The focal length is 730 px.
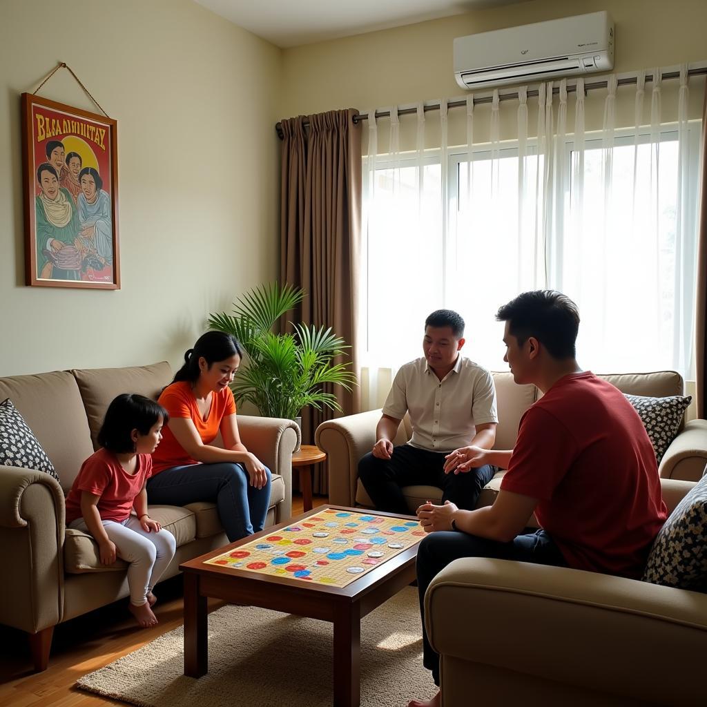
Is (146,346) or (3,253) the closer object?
(3,253)

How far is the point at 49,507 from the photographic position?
2295 millimetres

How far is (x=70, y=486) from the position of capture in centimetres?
295

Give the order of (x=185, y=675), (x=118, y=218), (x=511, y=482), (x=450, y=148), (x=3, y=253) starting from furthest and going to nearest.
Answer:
(x=450, y=148) → (x=118, y=218) → (x=3, y=253) → (x=185, y=675) → (x=511, y=482)

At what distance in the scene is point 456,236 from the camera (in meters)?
4.29

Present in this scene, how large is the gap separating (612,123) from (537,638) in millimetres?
3115

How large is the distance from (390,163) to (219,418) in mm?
2074

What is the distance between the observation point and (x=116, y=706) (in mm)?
2139

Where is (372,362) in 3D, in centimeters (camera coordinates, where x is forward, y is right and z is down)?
(459, 12, 6)

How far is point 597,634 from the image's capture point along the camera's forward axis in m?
1.45

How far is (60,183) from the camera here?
128 inches

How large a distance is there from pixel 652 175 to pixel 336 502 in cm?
231

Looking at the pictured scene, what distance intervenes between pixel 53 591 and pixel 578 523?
5.41ft

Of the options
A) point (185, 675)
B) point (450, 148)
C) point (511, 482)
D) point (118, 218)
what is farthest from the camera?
point (450, 148)

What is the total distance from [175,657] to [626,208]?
304 centimetres

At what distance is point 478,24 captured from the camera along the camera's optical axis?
4215 mm

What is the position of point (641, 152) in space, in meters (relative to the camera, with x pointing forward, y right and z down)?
(3.81, 1.50, -1.05)

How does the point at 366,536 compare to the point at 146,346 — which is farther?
the point at 146,346

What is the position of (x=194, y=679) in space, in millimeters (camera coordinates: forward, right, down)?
(2281, -496, 1016)

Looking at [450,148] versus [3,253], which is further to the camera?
[450,148]

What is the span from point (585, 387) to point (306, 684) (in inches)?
50.4

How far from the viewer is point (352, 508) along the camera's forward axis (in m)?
2.98

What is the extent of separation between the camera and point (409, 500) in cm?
322
